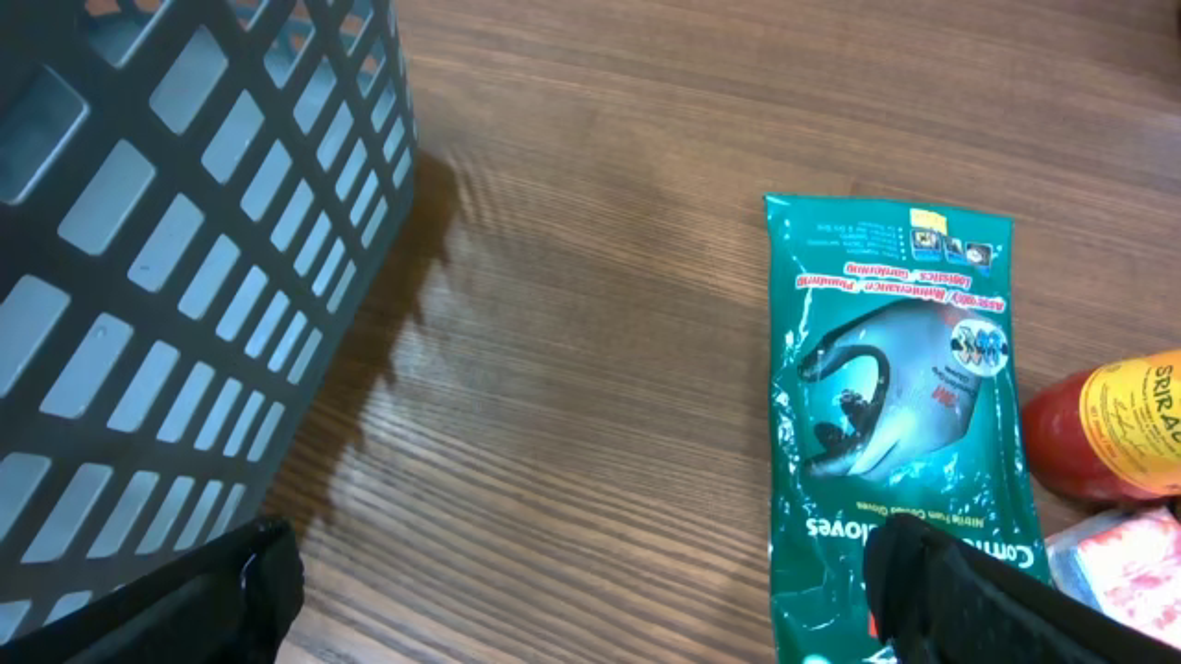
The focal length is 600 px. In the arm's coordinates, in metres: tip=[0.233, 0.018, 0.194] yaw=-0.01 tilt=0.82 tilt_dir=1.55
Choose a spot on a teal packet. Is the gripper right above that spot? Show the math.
Teal packet: pixel (895, 432)
Going straight down, the gripper lands at: (582, 557)
Gap right in the image ~ 0.155 m
Gap up in the image ~ 0.060 m
Image right, in the arm's axes = (cos(yaw), sin(yaw)) = (cos(-0.01), sin(-0.01)) = (1.000, -0.010)
Image up, in the arm's axes = (-sin(yaw), cos(yaw)) = (0.010, 1.000)
Move = gap right * image right + gap up * image up = 0.155 * (1.000, -0.010) + 0.060 * (0.010, 1.000) = (0.156, 0.058) m
Goal = tip + move = (0.233, 0.018) + (0.156, 0.058) = (0.389, 0.076) m
Distance to move = sqrt(0.156**2 + 0.058**2) = 0.166 m
Lined up (within 0.02 m)? 0.166 >= 0.02, so no
